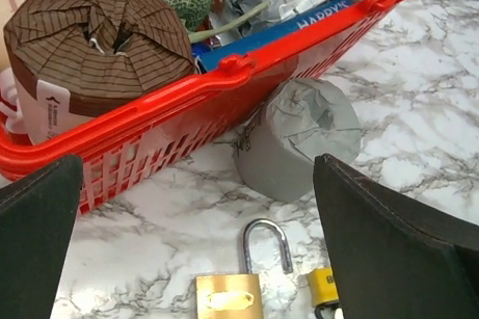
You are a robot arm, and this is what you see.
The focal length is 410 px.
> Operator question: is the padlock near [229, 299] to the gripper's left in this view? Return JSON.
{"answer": false}
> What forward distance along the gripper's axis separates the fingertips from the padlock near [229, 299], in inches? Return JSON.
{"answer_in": 1.3}
